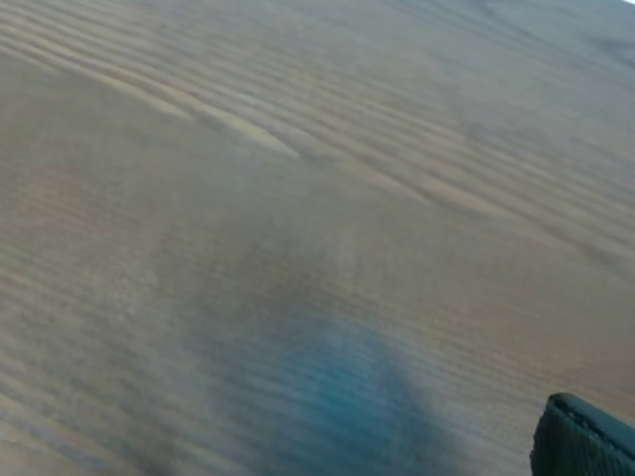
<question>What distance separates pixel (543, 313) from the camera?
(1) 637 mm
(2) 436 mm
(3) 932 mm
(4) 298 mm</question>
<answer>4</answer>
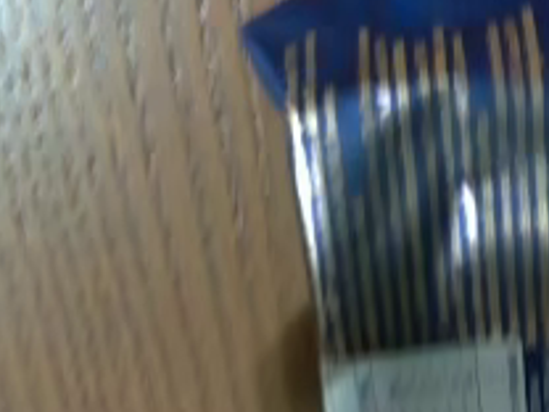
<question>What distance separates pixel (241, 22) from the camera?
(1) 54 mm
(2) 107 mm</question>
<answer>2</answer>
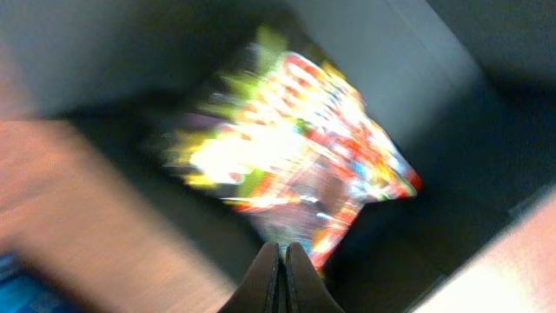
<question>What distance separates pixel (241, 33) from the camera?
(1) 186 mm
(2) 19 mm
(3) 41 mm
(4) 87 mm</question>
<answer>1</answer>
